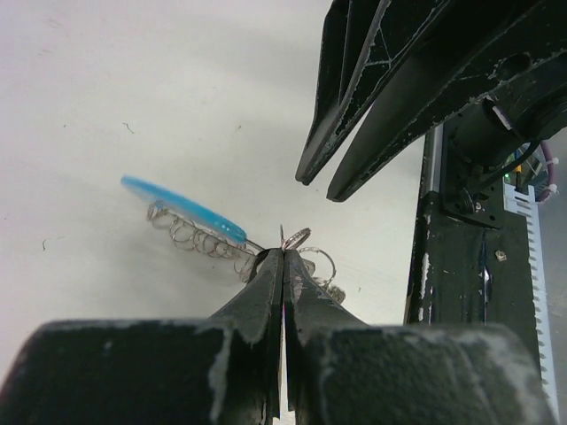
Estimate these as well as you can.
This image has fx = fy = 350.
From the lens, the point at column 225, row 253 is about 30.1 cm away.
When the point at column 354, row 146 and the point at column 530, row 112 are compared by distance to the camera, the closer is the point at column 354, row 146.
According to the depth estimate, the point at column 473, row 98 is 11.3 cm from the camera.
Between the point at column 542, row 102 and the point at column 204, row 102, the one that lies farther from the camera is the point at column 204, row 102.
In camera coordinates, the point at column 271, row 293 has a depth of 9.6 cm.
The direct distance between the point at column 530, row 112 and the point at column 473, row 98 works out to 24.6 cm.
